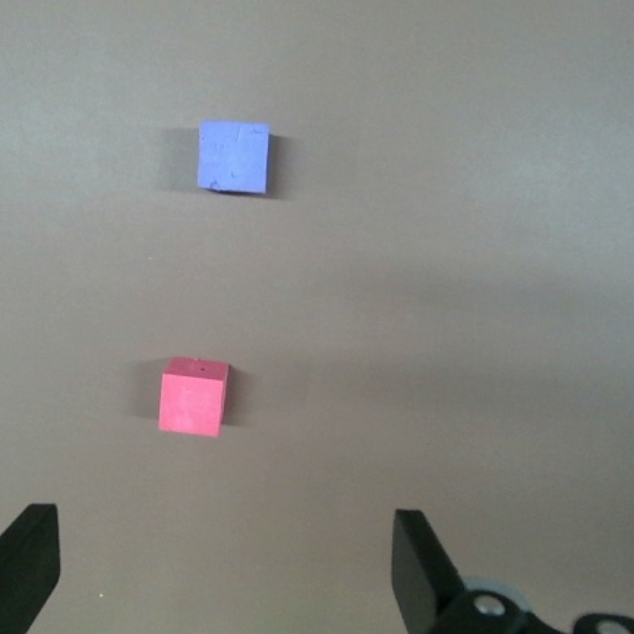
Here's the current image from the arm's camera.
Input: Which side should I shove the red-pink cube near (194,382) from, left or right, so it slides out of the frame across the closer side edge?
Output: Right
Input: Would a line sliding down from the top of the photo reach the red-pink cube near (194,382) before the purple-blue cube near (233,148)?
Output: No
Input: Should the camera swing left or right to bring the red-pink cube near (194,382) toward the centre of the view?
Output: Left
